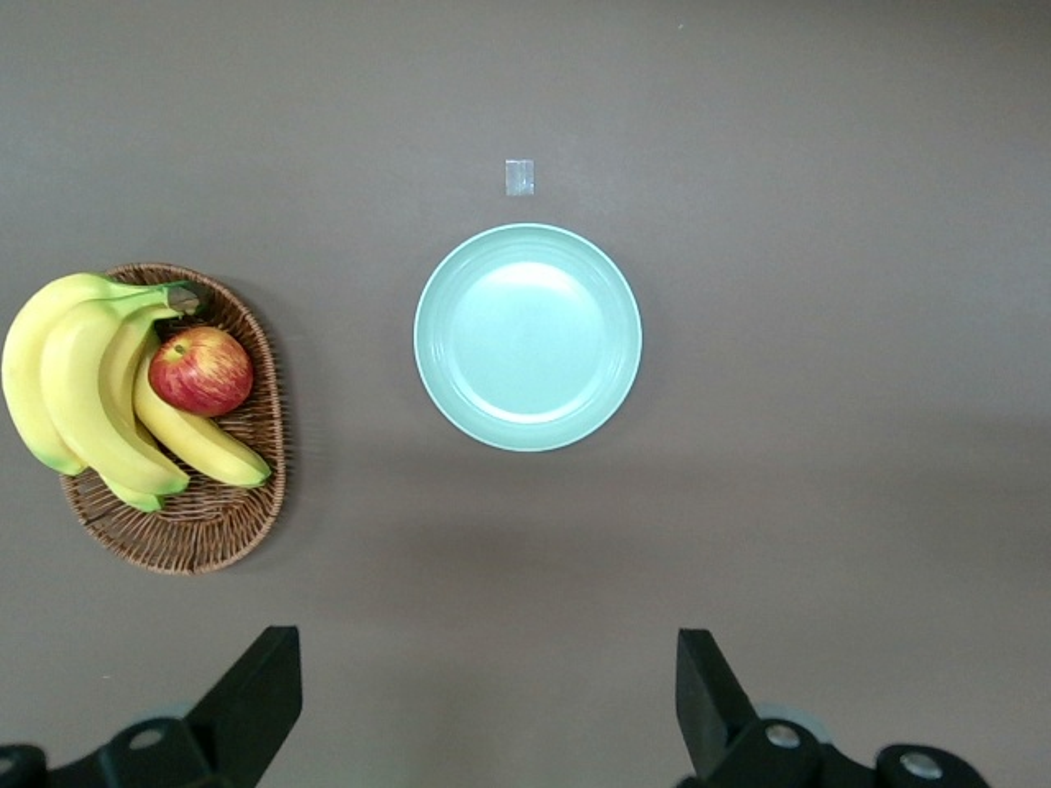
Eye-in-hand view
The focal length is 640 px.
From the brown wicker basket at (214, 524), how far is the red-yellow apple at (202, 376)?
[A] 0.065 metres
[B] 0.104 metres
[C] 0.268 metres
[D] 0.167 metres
[D] 0.167 metres
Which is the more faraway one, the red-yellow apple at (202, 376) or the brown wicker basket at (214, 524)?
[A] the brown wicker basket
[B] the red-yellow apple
[A] the brown wicker basket
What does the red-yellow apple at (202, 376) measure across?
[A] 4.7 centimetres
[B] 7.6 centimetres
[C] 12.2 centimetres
[B] 7.6 centimetres
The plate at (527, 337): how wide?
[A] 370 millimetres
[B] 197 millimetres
[B] 197 millimetres
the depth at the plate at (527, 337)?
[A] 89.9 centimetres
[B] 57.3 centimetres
[B] 57.3 centimetres
